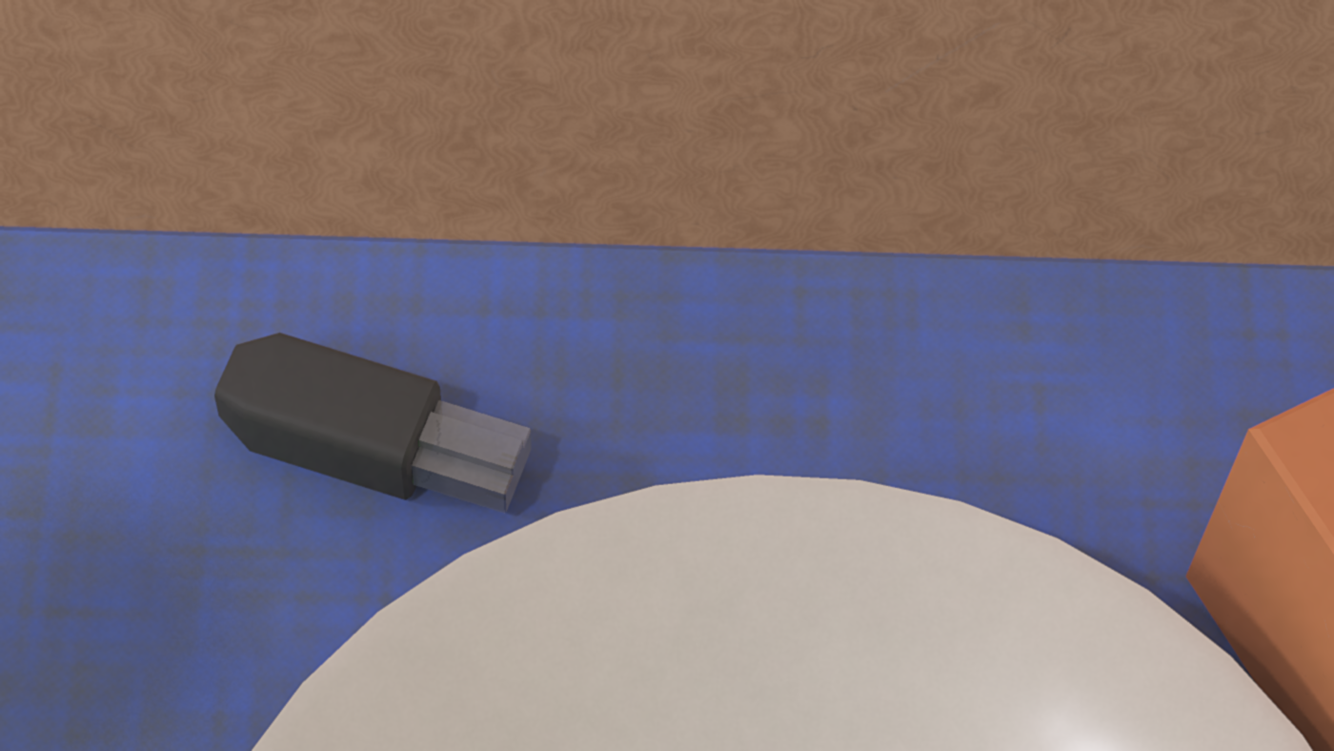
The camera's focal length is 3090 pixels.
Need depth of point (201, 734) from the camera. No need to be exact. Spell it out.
four hundred fifty millimetres
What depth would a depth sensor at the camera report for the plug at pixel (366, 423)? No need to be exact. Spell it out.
four hundred fifty-eight millimetres
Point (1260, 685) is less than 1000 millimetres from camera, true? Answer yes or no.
yes
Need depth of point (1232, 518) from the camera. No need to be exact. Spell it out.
four hundred forty millimetres
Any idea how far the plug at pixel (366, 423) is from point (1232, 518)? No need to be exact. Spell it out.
one hundred twenty-seven millimetres
